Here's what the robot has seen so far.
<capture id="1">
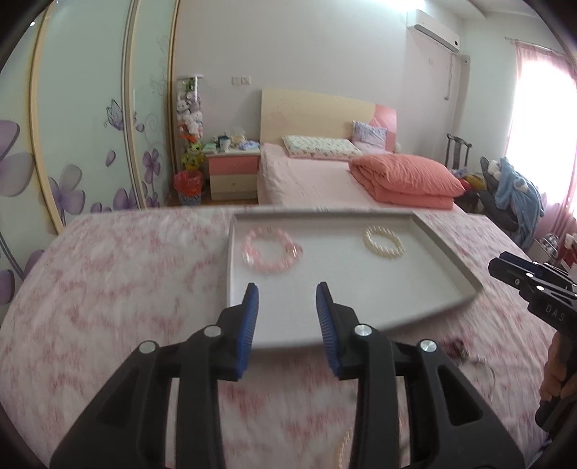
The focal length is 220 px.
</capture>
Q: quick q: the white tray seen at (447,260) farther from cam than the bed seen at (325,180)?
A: No.
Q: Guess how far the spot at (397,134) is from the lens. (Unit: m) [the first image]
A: Approximately 2.22 m.
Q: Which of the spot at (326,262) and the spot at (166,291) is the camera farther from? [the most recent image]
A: The spot at (326,262).
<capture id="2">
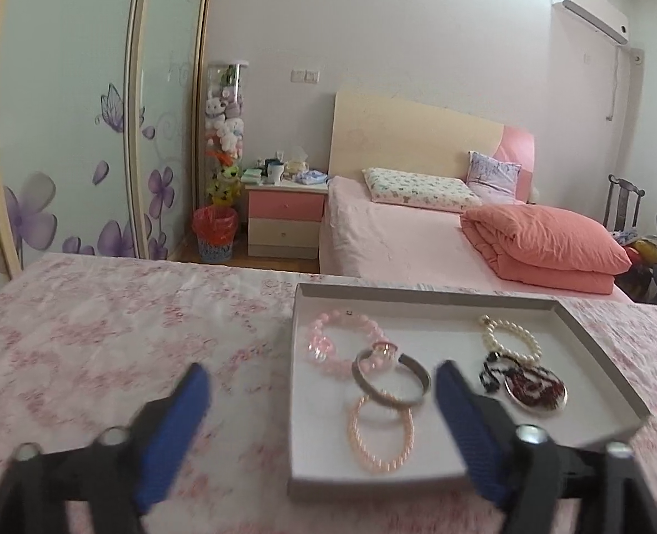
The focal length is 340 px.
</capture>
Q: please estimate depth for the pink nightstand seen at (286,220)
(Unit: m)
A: Approximately 1.96 m.
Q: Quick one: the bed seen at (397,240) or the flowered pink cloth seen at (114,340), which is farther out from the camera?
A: The bed.
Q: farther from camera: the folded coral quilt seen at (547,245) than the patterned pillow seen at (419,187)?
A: No.
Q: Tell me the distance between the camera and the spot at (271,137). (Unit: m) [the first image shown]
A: Approximately 1.98 m.
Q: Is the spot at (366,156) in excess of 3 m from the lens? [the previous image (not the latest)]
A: No.
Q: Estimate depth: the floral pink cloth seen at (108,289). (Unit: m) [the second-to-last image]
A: Approximately 0.21 m.
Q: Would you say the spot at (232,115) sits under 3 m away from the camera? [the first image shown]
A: Yes.
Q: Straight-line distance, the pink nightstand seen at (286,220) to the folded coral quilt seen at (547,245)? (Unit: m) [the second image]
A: Approximately 1.39 m.
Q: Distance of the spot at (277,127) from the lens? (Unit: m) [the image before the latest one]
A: Approximately 1.94 m.
